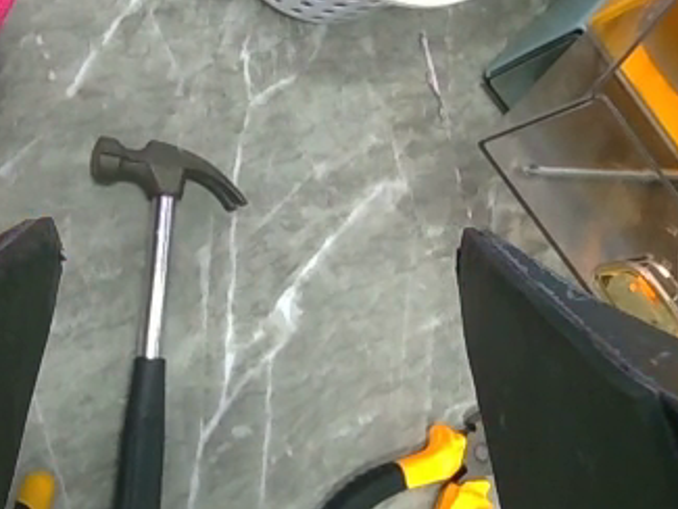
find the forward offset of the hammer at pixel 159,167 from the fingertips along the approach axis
Around 123 mm to go.

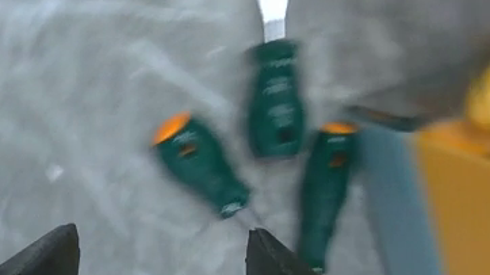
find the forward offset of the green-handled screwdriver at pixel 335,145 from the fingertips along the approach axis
Around 110 mm to go.

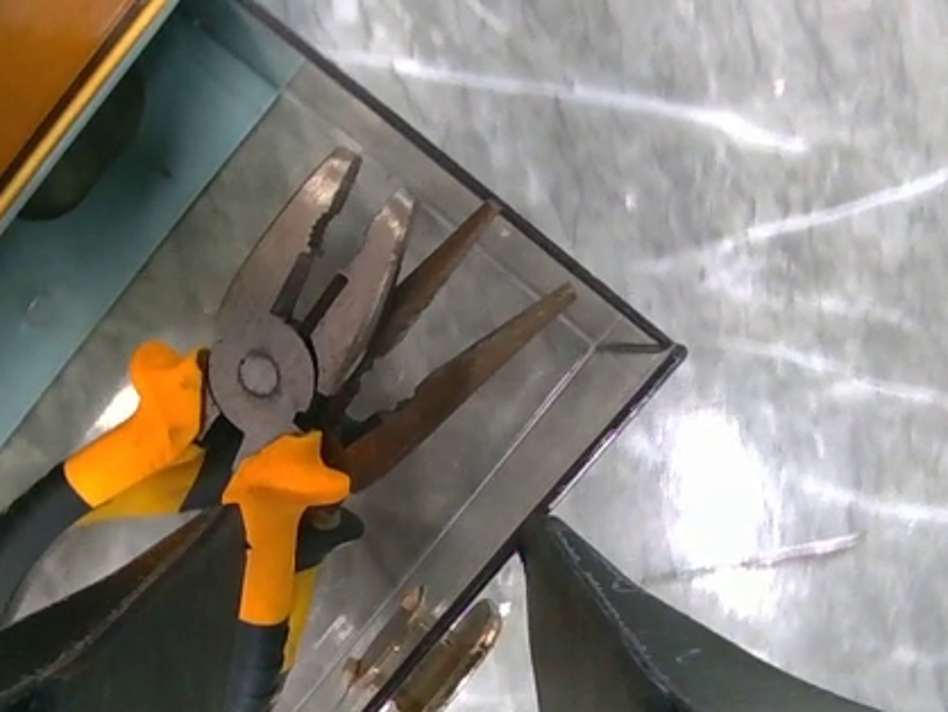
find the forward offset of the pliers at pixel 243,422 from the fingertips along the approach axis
Around 36 mm to go.

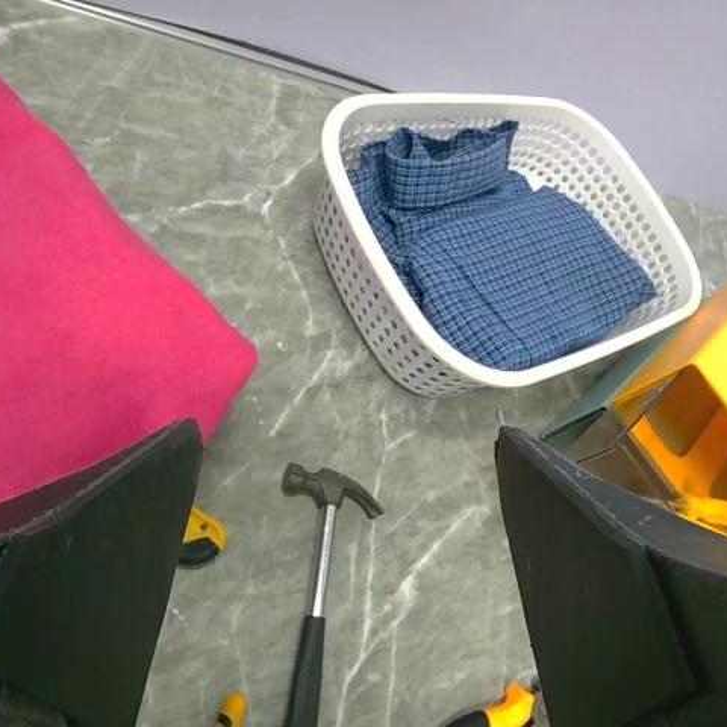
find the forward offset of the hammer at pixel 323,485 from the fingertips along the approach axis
Around 94 mm to go.

